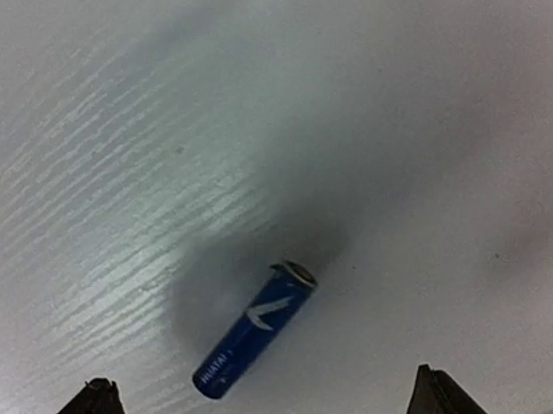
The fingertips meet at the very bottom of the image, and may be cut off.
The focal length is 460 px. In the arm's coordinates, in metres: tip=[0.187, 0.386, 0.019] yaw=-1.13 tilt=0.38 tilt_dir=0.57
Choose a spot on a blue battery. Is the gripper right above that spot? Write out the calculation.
Blue battery: at (255, 331)
Spot straight below the gripper: (270, 356)
Gap right in the picture ~ -0.002 m
Gap up in the picture ~ 0.011 m
Picture right, in the arm's axes = (cos(yaw), sin(yaw)) = (cos(-1.13), sin(-1.13)) = (0.427, -0.904)
Picture up, in the arm's axes = (-sin(yaw), cos(yaw)) = (0.904, 0.427)
Move = gap right * picture right + gap up * picture up = -0.002 * (0.427, -0.904) + 0.011 * (0.904, 0.427) = (0.009, 0.007) m
Target = tip + move = (0.187, 0.386) + (0.009, 0.007) = (0.196, 0.393) m
Length of the move = sqrt(0.009**2 + 0.007**2) = 0.011 m
Lined up (within 0.02 m)? 0.011 < 0.02, so yes
